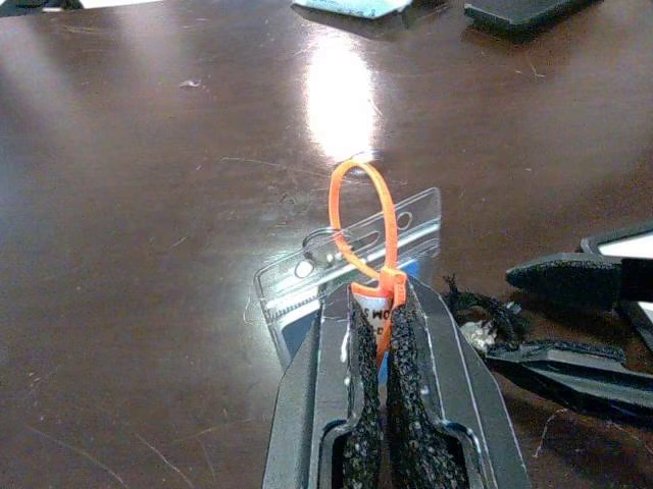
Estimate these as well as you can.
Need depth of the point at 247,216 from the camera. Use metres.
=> 0.260 metres
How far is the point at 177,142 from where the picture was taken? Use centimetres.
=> 33.1 centimetres
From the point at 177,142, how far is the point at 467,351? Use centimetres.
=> 31.2 centimetres
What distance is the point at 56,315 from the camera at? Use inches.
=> 8.6 inches
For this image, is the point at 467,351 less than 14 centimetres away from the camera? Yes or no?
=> yes
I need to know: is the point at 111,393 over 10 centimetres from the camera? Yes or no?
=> yes
